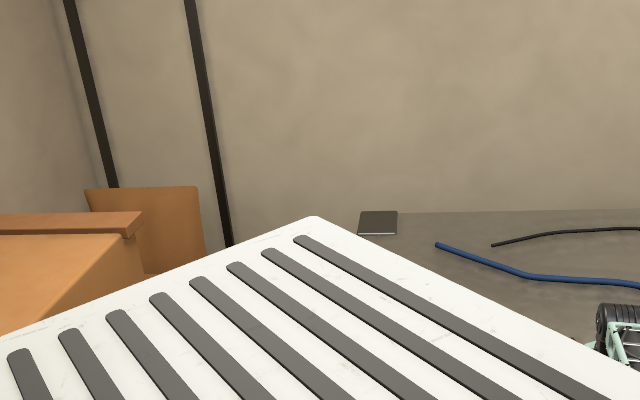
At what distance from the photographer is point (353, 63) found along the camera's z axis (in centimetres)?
299.3

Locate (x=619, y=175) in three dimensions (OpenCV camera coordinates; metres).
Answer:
(1.541, -0.126, 3.032)

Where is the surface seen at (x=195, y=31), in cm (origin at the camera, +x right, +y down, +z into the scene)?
(-63.6, -86.1, 301.1)

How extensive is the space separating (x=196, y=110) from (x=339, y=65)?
2.708 feet

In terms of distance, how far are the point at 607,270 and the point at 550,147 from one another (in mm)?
1201

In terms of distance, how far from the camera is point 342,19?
114.72 inches

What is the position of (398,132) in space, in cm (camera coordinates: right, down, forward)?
(41.4, -35.6, 310.5)

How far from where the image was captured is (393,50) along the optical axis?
2939mm

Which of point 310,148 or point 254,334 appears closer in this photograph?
point 254,334

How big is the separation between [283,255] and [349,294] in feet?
0.234

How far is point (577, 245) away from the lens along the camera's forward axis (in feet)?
6.978

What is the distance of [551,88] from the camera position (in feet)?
9.533

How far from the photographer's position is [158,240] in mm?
3054

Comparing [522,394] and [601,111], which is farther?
[601,111]

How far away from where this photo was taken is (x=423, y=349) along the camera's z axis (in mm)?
304

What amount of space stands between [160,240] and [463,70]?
176.6 cm

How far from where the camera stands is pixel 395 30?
2.899 metres

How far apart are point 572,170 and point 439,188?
682mm

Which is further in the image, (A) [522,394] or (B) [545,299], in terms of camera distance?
(B) [545,299]

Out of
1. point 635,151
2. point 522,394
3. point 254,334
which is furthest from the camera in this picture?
point 635,151

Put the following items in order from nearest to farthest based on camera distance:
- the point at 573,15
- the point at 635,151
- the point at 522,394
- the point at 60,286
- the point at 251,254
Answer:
1. the point at 522,394
2. the point at 251,254
3. the point at 60,286
4. the point at 573,15
5. the point at 635,151

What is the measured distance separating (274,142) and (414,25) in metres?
0.957

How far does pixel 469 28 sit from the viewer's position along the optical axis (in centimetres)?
284.7
